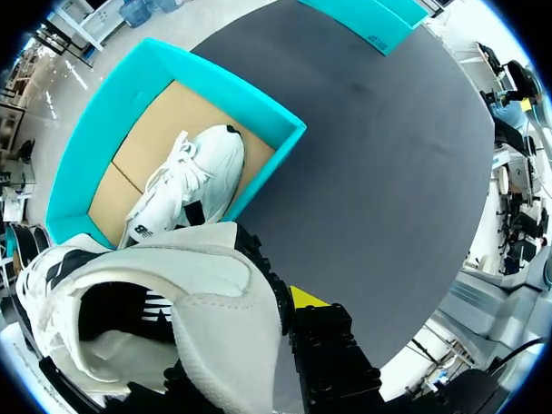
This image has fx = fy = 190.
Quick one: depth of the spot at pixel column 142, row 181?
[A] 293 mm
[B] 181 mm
[A]
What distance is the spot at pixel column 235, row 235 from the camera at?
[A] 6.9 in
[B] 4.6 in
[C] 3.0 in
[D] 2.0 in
[B]
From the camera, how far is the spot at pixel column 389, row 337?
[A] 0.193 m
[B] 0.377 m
[B]
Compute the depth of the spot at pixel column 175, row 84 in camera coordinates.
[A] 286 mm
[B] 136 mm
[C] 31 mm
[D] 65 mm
[A]
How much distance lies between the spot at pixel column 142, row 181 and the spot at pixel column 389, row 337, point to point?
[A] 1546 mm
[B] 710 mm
[B]
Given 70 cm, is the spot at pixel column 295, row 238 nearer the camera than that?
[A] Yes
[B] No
[A]
